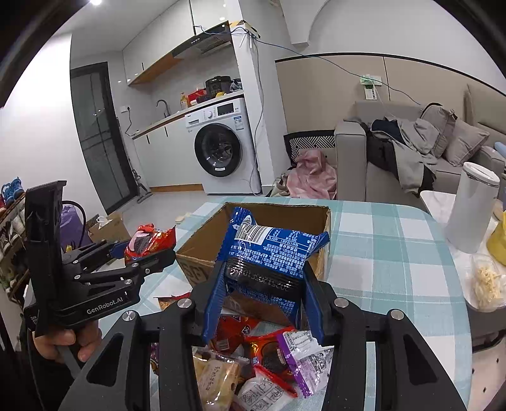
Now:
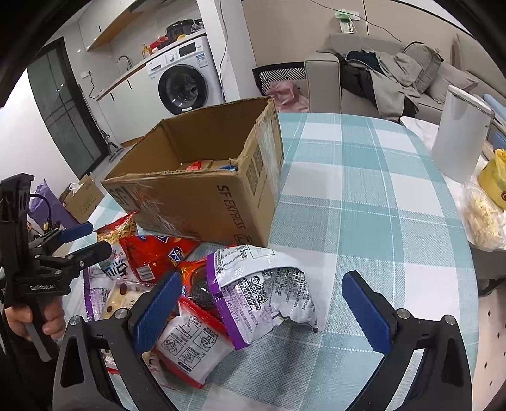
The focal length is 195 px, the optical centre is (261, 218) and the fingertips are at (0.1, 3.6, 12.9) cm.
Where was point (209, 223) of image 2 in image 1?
[274, 308]
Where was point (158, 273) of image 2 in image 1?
[232, 345]
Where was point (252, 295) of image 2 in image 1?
[318, 364]
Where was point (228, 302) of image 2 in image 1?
[300, 369]
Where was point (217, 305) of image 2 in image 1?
[291, 371]
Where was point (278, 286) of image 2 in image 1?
[330, 357]
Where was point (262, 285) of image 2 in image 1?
[324, 358]
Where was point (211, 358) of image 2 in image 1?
[277, 406]
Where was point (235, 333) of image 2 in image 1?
[304, 388]
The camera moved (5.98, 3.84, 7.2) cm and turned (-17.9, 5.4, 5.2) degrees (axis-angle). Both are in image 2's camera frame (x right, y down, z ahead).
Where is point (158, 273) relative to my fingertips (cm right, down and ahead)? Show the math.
Match in image 1: (232, 345)
Lens distortion: too large to triangulate
Depth by eye ≈ 18.1 cm
Right of the camera ≈ -11.0 cm
Down from the camera ≈ 5.9 cm
From the fingertips = (right, down, depth) - fingertips = (-11.0, 5.9, 18.1) - (0.1, 3.6, 12.9) = (-11.1, 2.3, 5.2) cm
Is that point where the fingertips would close? no
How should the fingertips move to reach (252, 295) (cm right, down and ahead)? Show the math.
Match in image 1: (318, 364)
Lens distortion: too large to triangulate
Depth by eye ≈ 12.7 cm
Right of the camera ≈ -0.7 cm
Down from the camera ≈ 5.3 cm
From the fingertips = (right, down, depth) - fingertips = (-0.7, 5.3, 12.7) - (0.1, 3.6, 12.9) = (-0.8, 1.7, -0.2) cm
Is that point where the fingertips would close? maybe
